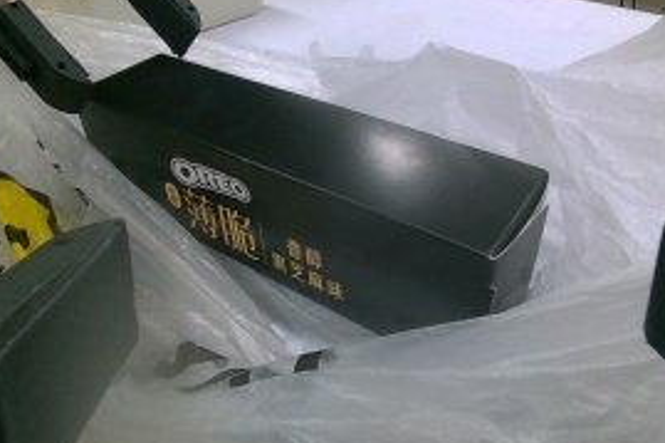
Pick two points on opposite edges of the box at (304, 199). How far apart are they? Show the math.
True span ≈ 6.7 cm
Edge pixels: (280, 280), (333, 108)
Span in pixels = √((333 − 280)² + (280 − 108)²) = 180 px
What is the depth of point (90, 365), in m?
0.075
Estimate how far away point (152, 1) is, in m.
0.241
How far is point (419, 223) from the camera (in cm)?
15.2
